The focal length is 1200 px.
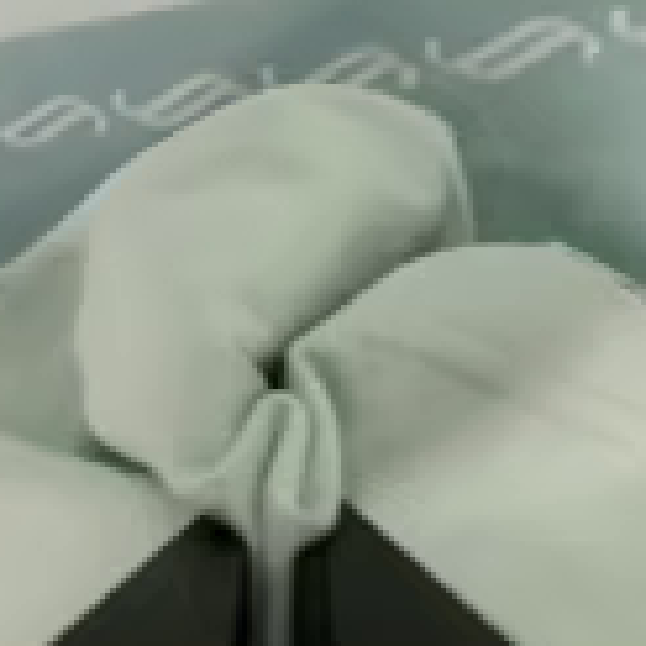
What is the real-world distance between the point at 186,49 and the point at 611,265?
10.0 cm

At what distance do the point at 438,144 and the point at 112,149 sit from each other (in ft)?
0.26

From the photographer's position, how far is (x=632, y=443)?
223mm

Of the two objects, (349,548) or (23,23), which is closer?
(349,548)

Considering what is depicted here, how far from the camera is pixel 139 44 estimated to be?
10.20 inches

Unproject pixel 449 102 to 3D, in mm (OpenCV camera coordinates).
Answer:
(25, -44, 237)

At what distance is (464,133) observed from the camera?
0.23 meters

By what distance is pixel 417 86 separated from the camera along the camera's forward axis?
0.786 feet

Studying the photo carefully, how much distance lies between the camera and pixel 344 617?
148 mm

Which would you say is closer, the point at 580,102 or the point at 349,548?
the point at 349,548

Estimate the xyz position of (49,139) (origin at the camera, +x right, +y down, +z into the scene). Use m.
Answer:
(-0.063, -0.042, 0.272)

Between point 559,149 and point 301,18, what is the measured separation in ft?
0.20

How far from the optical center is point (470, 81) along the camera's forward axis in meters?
0.23

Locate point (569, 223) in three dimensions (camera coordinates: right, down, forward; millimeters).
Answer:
(46, -19, 229)

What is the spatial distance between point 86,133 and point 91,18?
2.6 centimetres

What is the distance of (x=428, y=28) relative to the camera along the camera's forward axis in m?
0.24

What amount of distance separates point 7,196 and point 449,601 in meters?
0.17

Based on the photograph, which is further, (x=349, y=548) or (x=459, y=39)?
(x=459, y=39)

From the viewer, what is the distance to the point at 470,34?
0.768ft

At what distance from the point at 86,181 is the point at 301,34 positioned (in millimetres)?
62

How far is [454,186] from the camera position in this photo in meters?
0.23
